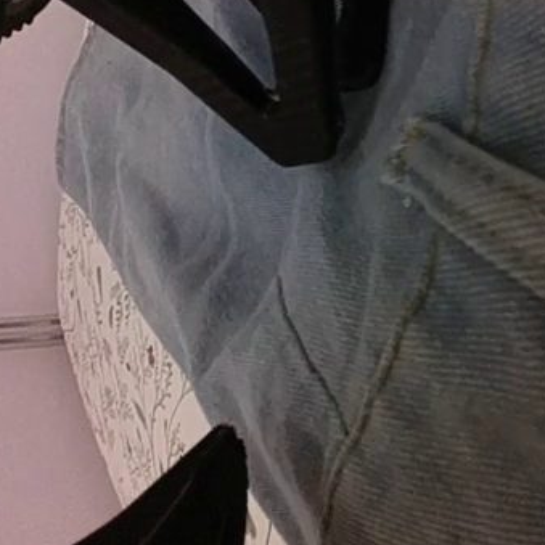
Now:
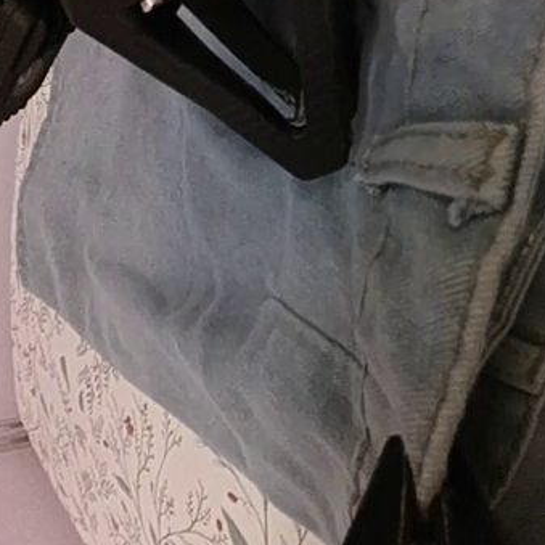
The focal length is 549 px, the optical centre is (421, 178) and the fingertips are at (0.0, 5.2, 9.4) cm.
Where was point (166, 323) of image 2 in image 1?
[171, 277]
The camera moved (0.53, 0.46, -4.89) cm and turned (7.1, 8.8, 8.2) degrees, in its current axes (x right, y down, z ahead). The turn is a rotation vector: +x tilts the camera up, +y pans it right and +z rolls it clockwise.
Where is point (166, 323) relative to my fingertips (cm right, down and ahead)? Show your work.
Match in image 1: (171, 277)
Lens distortion: too large to triangulate
Estimated depth ≈ 22.1 cm
Right of the camera ≈ -11.4 cm
Down from the camera ≈ 6.5 cm
Offset = (right, down, depth) - fingertips = (-11.4, 6.5, 22.1) - (0.0, 5.2, 9.4) = (-11.4, 1.3, 12.7) cm
Is that point where the fingertips would close? no
